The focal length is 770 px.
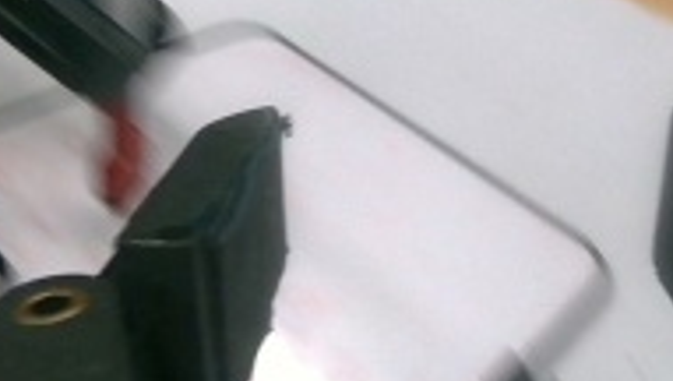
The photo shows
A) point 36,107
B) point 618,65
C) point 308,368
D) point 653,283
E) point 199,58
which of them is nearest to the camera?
point 308,368

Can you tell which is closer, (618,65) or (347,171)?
(347,171)

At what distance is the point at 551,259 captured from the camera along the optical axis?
0.28 m

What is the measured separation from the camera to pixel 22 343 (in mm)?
66

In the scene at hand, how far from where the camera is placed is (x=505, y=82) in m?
0.36

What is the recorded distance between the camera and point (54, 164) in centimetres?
28.3

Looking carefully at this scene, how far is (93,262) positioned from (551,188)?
0.17 metres

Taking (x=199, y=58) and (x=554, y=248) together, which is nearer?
(x=554, y=248)

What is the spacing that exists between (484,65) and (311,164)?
121mm

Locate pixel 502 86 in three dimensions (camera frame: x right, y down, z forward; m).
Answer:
(0.079, -0.050, 0.358)

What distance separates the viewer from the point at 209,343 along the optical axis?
7.5cm

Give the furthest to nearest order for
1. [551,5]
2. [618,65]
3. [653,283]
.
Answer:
1. [551,5]
2. [618,65]
3. [653,283]

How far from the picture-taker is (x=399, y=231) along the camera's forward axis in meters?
0.28

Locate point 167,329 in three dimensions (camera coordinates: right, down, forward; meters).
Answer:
(-0.016, 0.013, 0.075)

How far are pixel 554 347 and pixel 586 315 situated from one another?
0.02 meters

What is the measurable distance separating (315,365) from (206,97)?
13.5cm

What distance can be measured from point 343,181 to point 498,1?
18.4cm

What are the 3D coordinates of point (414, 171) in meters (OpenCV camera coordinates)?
(0.031, -0.008, 0.301)

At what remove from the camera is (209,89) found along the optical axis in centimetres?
32.5

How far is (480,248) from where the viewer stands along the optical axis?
0.28m

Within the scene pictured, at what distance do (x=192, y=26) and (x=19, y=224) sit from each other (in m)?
0.14

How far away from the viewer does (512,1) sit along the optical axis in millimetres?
419

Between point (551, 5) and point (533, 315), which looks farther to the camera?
point (551, 5)
